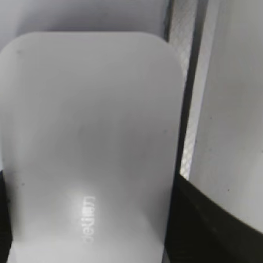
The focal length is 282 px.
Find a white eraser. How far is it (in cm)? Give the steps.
Pixel: (86, 126)
Edges: (2, 154), (175, 154)
Apparent size = 175 - 2 = 173 px
Actual size ≈ 6.0 cm
Distance = focal length · actual size / apparent size = 282 · 6.0 / 173 = 9.8 cm
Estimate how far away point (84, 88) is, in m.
0.091
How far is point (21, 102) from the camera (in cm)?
9.3
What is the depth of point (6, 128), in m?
0.096
